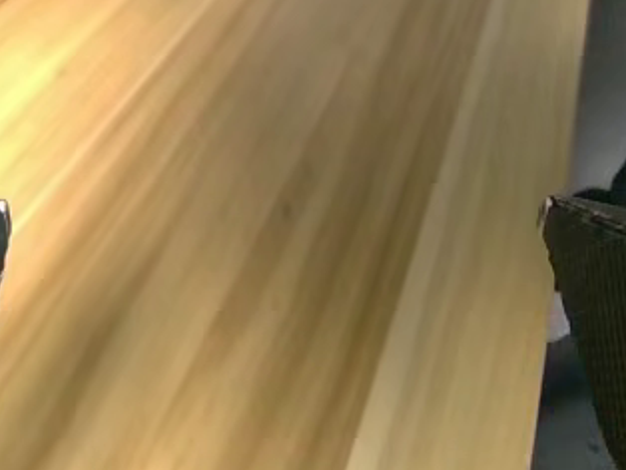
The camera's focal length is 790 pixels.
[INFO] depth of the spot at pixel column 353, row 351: 290 millimeters
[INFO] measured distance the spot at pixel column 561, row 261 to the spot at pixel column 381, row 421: 178 millimeters
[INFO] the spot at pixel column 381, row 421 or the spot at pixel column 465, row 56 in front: the spot at pixel column 381, row 421
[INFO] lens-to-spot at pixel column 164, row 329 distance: 276 millimeters
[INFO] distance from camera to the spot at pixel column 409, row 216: 340 millimeters
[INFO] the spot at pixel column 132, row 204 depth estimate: 308 millimeters
